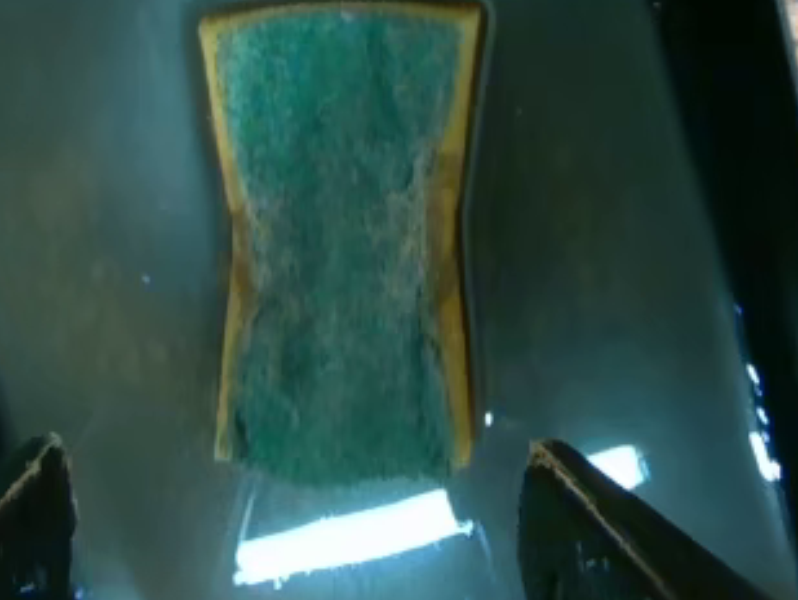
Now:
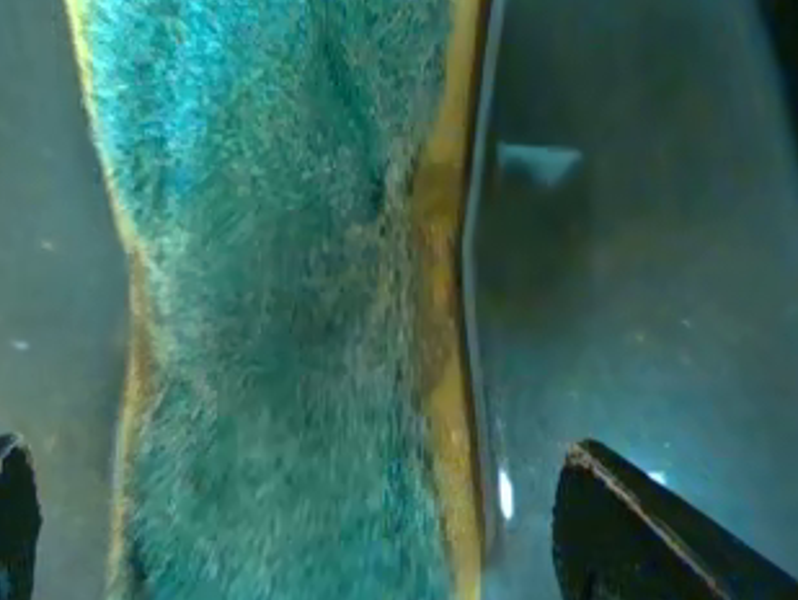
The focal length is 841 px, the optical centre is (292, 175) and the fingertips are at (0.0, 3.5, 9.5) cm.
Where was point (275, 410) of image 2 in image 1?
[340, 315]
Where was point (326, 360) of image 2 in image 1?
[373, 282]
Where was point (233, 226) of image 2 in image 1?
[314, 193]
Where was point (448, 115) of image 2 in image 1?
[455, 122]
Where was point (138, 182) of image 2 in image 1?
[250, 164]
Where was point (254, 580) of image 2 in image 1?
[322, 430]
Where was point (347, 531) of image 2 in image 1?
[384, 398]
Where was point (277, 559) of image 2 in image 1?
[338, 416]
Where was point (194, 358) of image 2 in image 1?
[283, 281]
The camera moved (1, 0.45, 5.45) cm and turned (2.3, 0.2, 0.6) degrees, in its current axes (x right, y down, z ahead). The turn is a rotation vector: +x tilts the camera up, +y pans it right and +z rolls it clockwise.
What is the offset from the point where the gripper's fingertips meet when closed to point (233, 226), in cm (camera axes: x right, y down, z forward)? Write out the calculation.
In image 1: (314, 193)
Lens distortion: small
Without the rotation = (314, 193) rotated by (-2.3, -0.2, -0.6) degrees = (311, 227)
Parallax in x = 311 − 233 = 78 px
Pixels from centre = 311 − 292 = 19 px
Depth = (focal length × move right − pixels from centre × move ahead) ÷ parallax = (841 × 1 − 19 × 5.45) ÷ 78 = (841 − 103.55) ÷ 78 = 737.45 ÷ 78 = 9.5 cm
Right of the camera = (x − centre x) × depth ÷ focal length = (233 − 292) × 9.5 ÷ 841 = -0.7 cm
Down from the camera = (y − centre y) × depth ÷ focal length = (226 − 175) × 9.5 ÷ 841 = 0.6 cm
From the fingertips = (right, down, depth) − fingertips = (-0.7, 0.6, 9.5) − (0.0, 3.5, 9.5) = (-0.7, -2.9, 0.0) cm
Would the fingertips close on that exact spot? no
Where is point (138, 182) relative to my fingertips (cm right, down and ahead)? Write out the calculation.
In image 1: (250, 164)
Lens distortion: small
Without the rotation = (250, 164) rotated by (-2.3, -0.2, -0.6) degrees = (247, 198)
Parallax in x = 247 − 138 = 109 px
Pixels from centre = 247 − 292 = -45 px
Depth = (focal length × move right − pixels from centre × move ahead) ÷ parallax = (841 × 1 − (-45) × 5.45) ÷ 109 = (841 − (-245.25)) ÷ 109 = 1086.25 ÷ 109 = 10.0 cm
Right of the camera = (x − centre x) × depth ÷ focal length = (138 − 292) × 10.0 ÷ 841 = -1.8 cm
Down from the camera = (y − centre y) × depth ÷ focal length = (182 − 175) × 10.0 ÷ 841 = 0.1 cm
From the fingertips = (right, down, depth) − fingertips = (-1.8, 0.1, 10.0) − (0.0, 3.5, 9.5) = (-1.8, -3.4, 0.5) cm
Would the fingertips close on that exact spot? no
